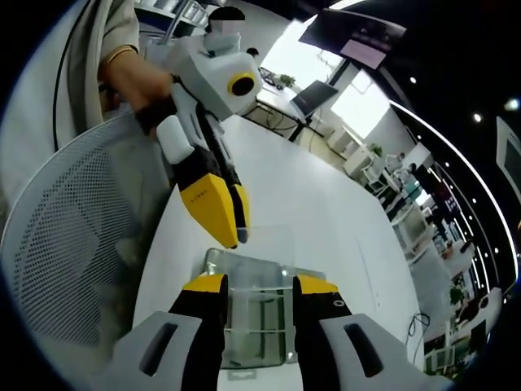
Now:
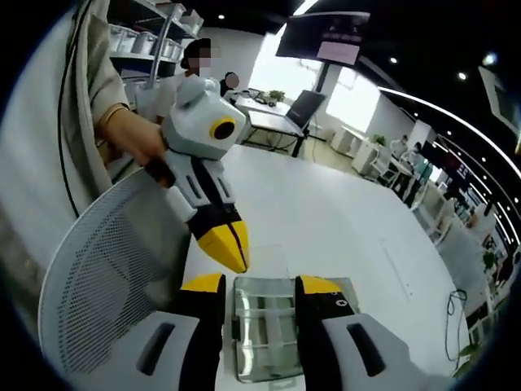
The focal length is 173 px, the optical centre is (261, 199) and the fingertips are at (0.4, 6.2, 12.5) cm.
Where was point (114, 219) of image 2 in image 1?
[92, 160]
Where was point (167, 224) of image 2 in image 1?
[148, 179]
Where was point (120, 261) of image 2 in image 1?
[91, 208]
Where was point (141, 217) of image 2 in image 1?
[122, 165]
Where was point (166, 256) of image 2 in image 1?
[142, 212]
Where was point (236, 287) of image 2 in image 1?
[208, 260]
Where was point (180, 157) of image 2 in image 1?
[187, 96]
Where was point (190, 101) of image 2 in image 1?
[215, 50]
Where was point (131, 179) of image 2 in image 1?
[121, 121]
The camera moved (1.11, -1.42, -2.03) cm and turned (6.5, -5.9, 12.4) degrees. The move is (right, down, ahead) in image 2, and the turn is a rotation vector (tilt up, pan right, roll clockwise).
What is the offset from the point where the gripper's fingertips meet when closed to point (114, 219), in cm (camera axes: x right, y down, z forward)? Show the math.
Match in image 1: (92, 160)
Lens distortion: too large to triangulate
Depth by eye: about 16.0 cm
Right of the camera: about -18.8 cm
Down from the camera: about 2.6 cm
From the fingertips = (right, down, depth) - fingertips = (-18.8, 2.6, 16.0) - (0.4, 6.2, 12.5) = (-19.2, -3.6, 3.5) cm
Between the fingers? no
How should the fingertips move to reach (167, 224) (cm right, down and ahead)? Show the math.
Match in image 1: (148, 179)
Lens distortion: too large to triangulate
Depth by eye: about 26.4 cm
Right of the camera: about -16.2 cm
Down from the camera: about 4.4 cm
From the fingertips = (right, down, depth) - fingertips = (-16.2, 4.4, 26.4) - (0.4, 6.2, 12.5) = (-16.6, -1.8, 13.9) cm
Between the fingers? no
